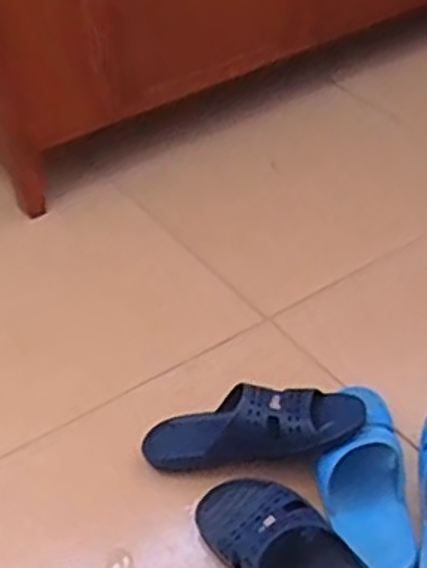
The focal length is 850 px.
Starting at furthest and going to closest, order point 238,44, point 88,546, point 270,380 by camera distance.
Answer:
1. point 238,44
2. point 270,380
3. point 88,546

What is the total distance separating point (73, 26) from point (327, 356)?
581mm

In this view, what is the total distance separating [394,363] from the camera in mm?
1039

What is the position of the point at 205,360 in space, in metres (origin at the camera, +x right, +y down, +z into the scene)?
(-0.010, 0.098, 1.077)

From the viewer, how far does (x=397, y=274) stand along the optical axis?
1141mm

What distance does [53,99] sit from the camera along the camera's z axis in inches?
49.24

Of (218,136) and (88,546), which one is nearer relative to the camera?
(88,546)

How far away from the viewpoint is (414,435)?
0.959 meters

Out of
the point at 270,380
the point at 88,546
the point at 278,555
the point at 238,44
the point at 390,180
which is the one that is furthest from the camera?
the point at 238,44

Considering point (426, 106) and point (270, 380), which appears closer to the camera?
point (270, 380)

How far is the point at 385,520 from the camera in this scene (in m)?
0.829

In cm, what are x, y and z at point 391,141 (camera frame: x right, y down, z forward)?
(28.7, -22.8, 137.3)

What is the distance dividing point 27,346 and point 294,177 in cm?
50.0

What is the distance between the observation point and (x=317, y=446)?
2.934ft

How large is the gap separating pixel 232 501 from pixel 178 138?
0.792 metres

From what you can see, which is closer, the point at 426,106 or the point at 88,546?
the point at 88,546

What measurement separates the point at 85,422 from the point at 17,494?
0.125m

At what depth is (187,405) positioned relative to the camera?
1035mm

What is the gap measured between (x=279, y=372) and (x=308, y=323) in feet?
0.304

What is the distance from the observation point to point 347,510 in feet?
2.762

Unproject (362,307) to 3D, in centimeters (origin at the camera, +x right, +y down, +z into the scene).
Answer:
(19.7, 3.1, 111.7)

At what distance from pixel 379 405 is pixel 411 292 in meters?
0.235

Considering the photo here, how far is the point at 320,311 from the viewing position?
44.00 inches
